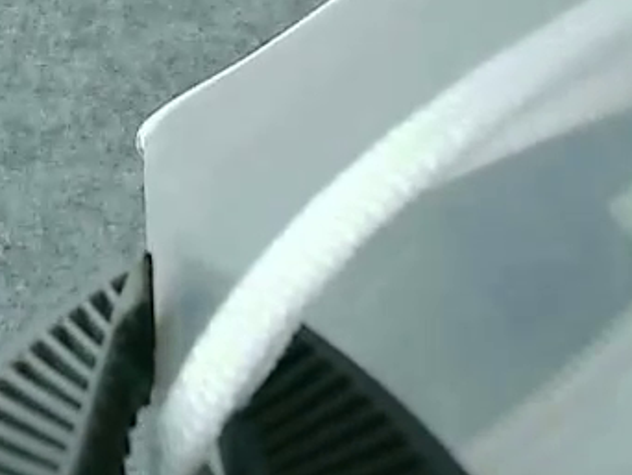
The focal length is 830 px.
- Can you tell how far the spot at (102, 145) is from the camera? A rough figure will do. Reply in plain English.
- The camera is separated from the spot at (102, 145) by 0.31 meters.
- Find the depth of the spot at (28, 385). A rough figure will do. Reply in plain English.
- In camera coordinates, the spot at (28, 385) has a depth of 0.10 meters.
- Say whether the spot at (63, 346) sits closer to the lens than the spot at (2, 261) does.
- Yep.
